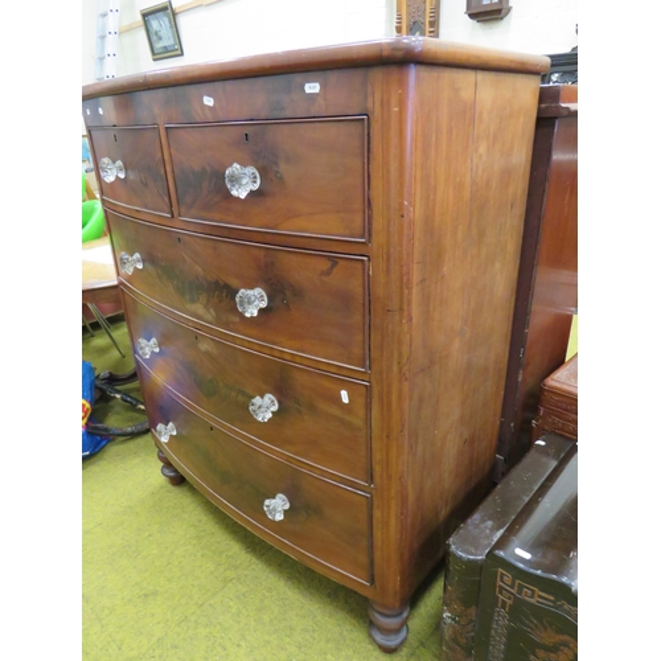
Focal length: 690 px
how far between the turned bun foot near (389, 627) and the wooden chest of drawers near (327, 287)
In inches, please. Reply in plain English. From the turned bun foot near (389, 627) to the wooden chest of drawers near (327, 287) it is 33.3 in.
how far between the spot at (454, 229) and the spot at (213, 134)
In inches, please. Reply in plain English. From the spot at (454, 229) to the spot at (213, 134) it is 20.4 in.
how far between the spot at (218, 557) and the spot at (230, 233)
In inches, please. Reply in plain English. From the spot at (218, 557) to the spot at (230, 233) it is 39.6 in.
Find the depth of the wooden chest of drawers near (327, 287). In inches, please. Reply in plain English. The distance from the camera to the wooden chest of drawers near (327, 287) is 53.5 in.
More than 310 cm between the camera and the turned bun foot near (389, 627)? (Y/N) N.
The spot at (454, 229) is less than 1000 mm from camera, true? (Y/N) N.
